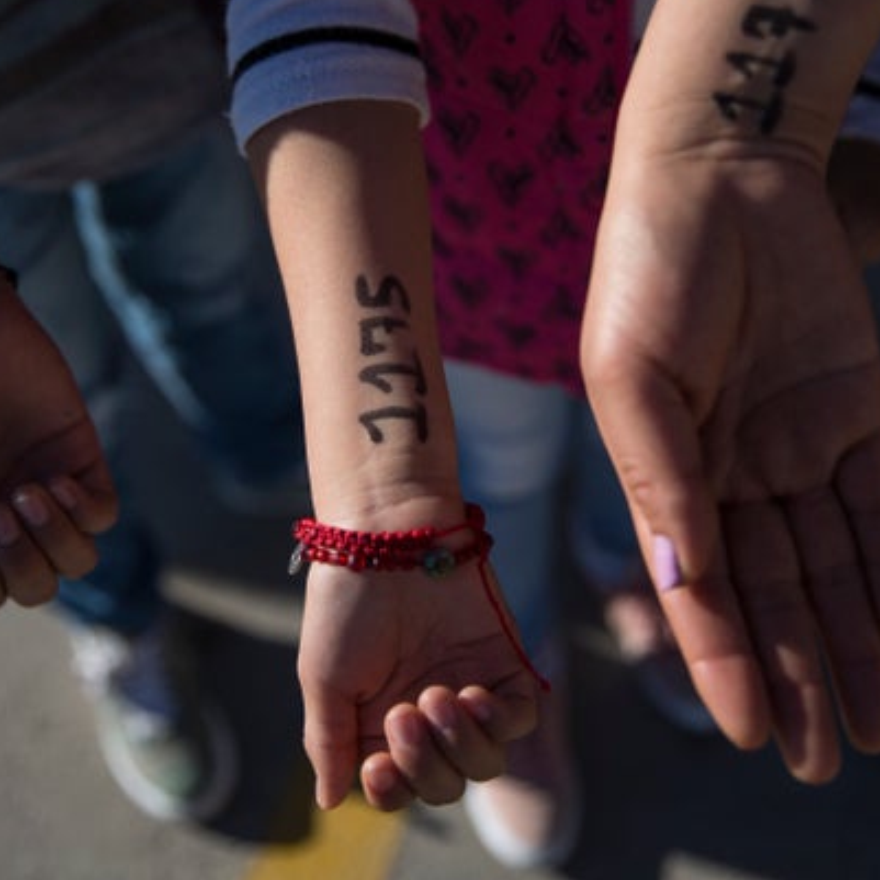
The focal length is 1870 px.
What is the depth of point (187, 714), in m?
1.363
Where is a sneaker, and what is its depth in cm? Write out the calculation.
Location: (532, 795)
Edge pixels: (512, 867), (560, 683)
Span in the image = √((560 - 512)² + (867 - 683)²) = 190 px
Physical span ≈ 13.3 cm
Distance from the camera = focal length · physical span / span in the image = 1870 · 13.3 / 190 = 130.9 cm
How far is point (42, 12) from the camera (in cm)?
100.2
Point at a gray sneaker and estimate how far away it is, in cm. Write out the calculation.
Location: (156, 725)
Edge pixels: (91, 626), (213, 815)
Span in the image = √((213 - 91)² + (815 - 626)²) = 225 px
Physical span ≈ 16.3 cm
Distance from the camera = focal length · physical span / span in the image = 1870 · 16.3 / 225 = 135.5 cm
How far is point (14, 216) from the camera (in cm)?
110.9
